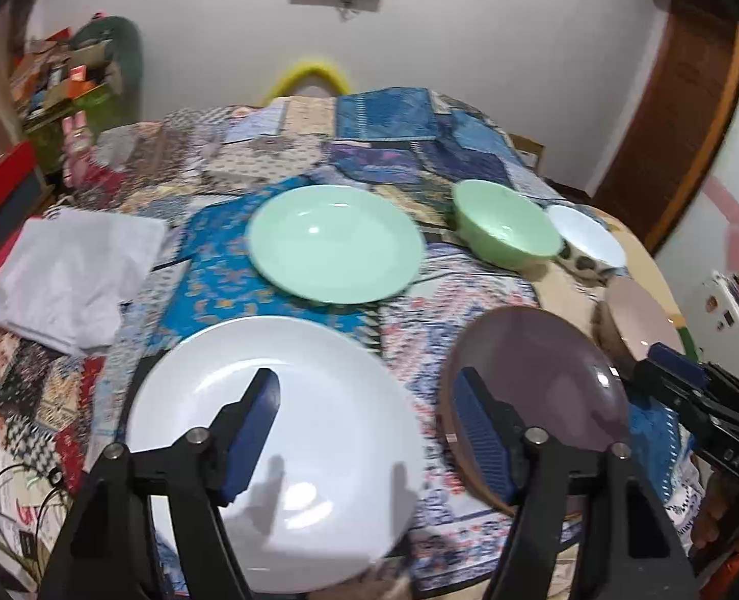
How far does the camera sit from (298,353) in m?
0.227

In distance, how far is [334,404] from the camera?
8.33 inches

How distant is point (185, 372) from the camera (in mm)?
193

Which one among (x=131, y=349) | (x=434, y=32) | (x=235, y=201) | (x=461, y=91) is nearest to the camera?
(x=131, y=349)

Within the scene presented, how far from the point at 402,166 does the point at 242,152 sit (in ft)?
0.975

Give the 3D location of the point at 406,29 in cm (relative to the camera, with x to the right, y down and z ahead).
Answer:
(17.7, -128.1, 106.3)

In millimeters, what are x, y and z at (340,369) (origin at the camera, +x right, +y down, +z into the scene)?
(-21, 51, 224)

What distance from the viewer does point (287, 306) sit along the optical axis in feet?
0.864

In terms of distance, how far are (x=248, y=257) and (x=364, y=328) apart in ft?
0.444

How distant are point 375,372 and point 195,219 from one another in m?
0.319

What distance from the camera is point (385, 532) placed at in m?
0.154

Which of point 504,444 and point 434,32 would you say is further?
point 434,32

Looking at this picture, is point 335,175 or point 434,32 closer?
point 335,175

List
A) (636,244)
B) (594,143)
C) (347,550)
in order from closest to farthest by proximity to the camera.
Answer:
(347,550) → (636,244) → (594,143)

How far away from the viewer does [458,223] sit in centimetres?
33.6

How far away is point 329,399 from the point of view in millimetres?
213

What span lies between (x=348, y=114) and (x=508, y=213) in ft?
1.782

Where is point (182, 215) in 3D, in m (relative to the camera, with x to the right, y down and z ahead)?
(-0.360, -0.160, 0.509)

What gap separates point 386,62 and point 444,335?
1511mm

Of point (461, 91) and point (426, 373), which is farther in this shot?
point (461, 91)

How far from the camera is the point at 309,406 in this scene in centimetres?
20.8

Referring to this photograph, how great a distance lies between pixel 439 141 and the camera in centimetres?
61.6

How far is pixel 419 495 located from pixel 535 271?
28.1cm
